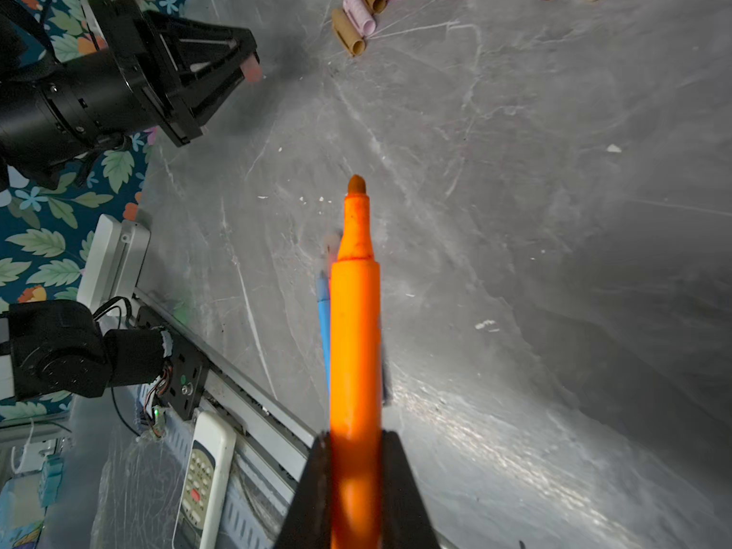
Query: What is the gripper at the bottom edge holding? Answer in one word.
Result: Marker
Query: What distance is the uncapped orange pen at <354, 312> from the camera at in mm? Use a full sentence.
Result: From where the picture was taken, the uncapped orange pen at <354, 312> is about 92 mm away.
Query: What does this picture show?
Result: A gripper holds an orange marker above a grey marbled tabletop, with black robot arm parts, a remote control and leaf-patterned fabric on the left.
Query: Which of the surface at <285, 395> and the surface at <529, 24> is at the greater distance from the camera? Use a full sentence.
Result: When the surface at <285, 395> and the surface at <529, 24> are compared by camera distance, the farther is the surface at <285, 395>.
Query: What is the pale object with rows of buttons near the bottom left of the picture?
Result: It is a white remote control.
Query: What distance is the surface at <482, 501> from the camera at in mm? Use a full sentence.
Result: The depth of the surface at <482, 501> is 194 mm.
